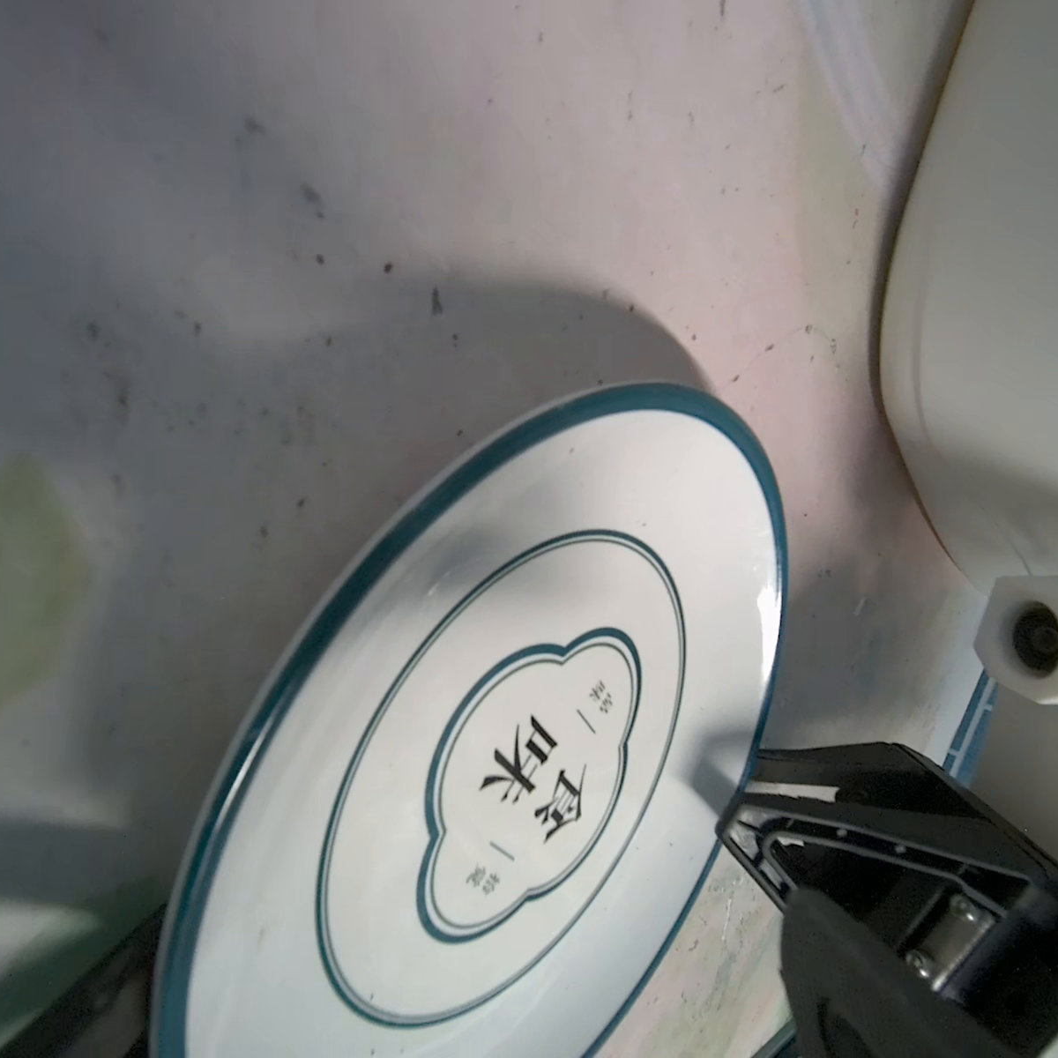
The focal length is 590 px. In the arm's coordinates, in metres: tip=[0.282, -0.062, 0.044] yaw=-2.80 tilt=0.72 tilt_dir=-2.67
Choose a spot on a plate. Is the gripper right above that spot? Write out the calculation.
Plate: pixel (455, 843)
Going straight down, the gripper lands at: (405, 810)
Gap right in the picture ≈ 0.013 m
Gap up in the picture ≈ -0.017 m
Picture right, in the arm's axes = (cos(yaw), sin(yaw)) = (cos(-2.80), sin(-2.80)) = (-0.942, -0.335)
Picture up, in the arm's axes = (-sin(yaw), cos(yaw)) = (0.335, -0.942)
Move = gap right × picture right + gap up × picture up = 0.013 × (-0.942, -0.335) + (-0.017) × (0.335, -0.942) = (-0.018, 0.012) m
New position = tip + move = (0.282, -0.062) + (-0.018, 0.012) = (0.264, -0.050) m
Distance to move = √((-0.018)² + 0.012²) = 0.022 m
Lined up (within 0.02 m)? 0.022 ≥ 0.02, so no
